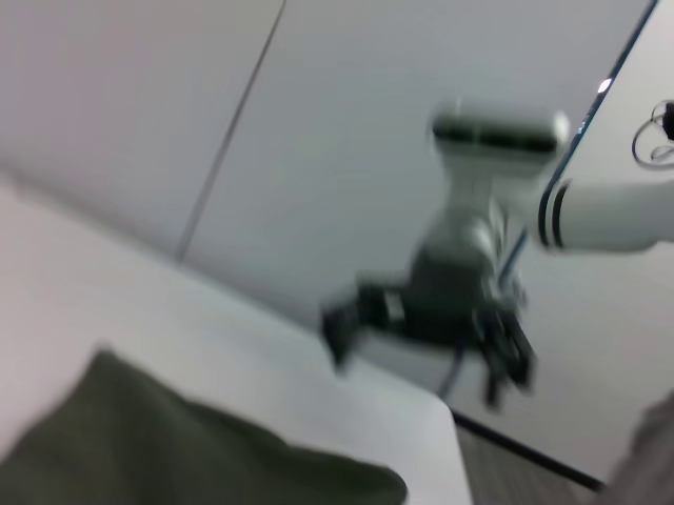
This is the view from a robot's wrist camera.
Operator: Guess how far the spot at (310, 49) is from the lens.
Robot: 0.77 metres
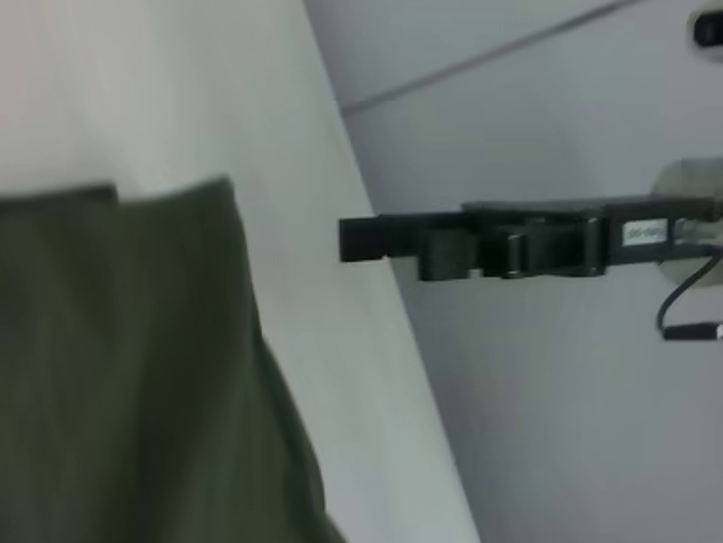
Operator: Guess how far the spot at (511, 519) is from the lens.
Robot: 0.85 metres
